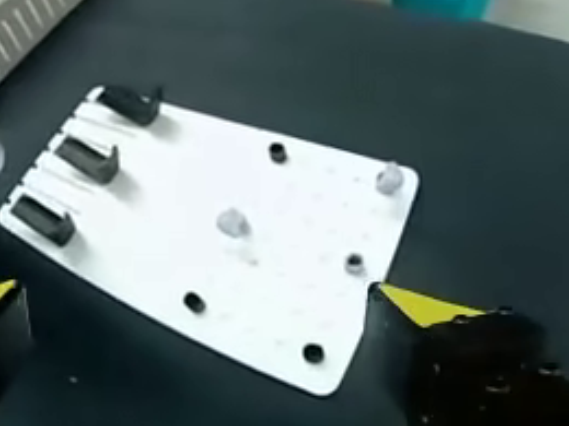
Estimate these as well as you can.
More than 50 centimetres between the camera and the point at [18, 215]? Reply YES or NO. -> NO
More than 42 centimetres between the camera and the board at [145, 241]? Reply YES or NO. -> NO
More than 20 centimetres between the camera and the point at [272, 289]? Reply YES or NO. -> YES
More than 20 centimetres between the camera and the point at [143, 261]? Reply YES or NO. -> YES
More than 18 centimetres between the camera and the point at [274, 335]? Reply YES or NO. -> YES
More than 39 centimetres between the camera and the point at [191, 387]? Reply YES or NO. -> NO
